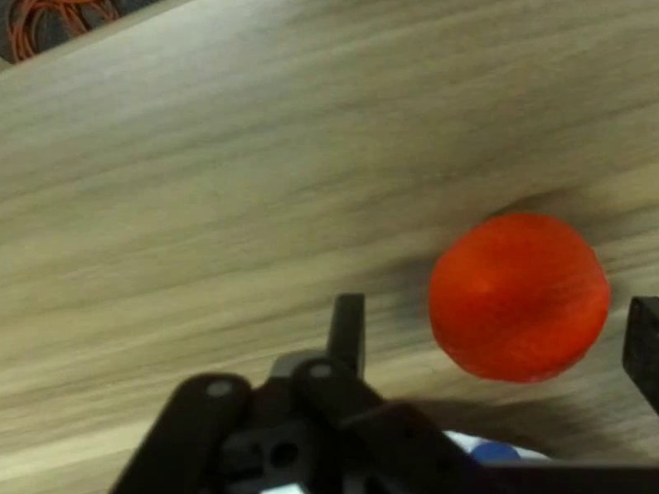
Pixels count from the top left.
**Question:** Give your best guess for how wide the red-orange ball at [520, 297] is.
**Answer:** around 4.3 centimeters

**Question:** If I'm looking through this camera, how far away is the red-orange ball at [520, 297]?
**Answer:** around 13.5 centimeters

